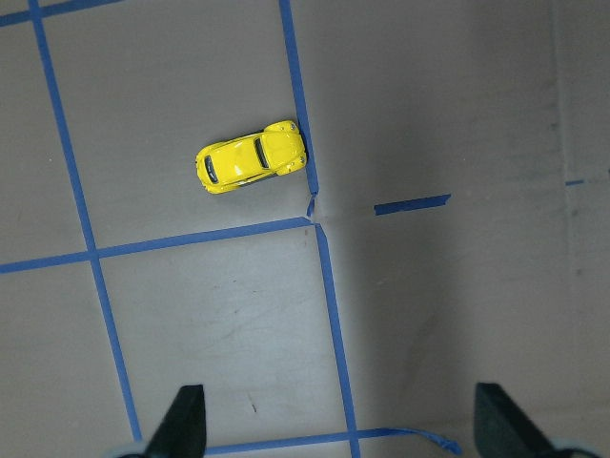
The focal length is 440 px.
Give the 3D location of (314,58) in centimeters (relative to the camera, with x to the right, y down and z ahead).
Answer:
(0.5, -16.2, 42.0)

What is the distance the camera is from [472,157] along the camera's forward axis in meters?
0.425

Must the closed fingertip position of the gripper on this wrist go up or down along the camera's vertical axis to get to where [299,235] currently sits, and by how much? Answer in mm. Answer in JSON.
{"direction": "up", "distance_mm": 52}

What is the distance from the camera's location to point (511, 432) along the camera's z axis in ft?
0.386

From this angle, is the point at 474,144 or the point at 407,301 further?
the point at 407,301

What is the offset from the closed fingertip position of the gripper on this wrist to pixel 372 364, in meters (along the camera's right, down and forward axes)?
(0.055, 0.086, 0.308)

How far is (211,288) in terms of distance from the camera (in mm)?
466

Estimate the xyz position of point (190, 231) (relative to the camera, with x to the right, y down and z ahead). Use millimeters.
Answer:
(-123, 3, 457)

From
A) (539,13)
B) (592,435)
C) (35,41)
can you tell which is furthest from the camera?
(592,435)

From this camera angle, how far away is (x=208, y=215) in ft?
1.485

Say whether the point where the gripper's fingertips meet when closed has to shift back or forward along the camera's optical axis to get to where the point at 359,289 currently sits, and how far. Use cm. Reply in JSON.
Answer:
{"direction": "forward", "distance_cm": 29.5}

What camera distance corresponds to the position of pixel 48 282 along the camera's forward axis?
47.6cm

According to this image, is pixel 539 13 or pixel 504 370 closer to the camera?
pixel 539 13

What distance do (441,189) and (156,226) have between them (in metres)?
0.292

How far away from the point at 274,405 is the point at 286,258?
166mm

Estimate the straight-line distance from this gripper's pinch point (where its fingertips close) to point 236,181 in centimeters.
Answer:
27.9

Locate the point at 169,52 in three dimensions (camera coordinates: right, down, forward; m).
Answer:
(-0.136, -0.170, 0.427)

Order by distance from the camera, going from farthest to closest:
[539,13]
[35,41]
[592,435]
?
[592,435] → [35,41] → [539,13]

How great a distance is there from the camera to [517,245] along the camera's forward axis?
43.6cm

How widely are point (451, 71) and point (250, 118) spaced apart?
7.73 inches

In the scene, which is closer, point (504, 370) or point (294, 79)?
point (294, 79)

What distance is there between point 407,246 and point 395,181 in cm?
6.7

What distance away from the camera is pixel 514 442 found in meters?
0.117

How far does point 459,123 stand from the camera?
420mm

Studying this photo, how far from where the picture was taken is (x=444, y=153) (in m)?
0.426

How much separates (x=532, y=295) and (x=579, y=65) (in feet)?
0.729

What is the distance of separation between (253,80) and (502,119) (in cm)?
24.1
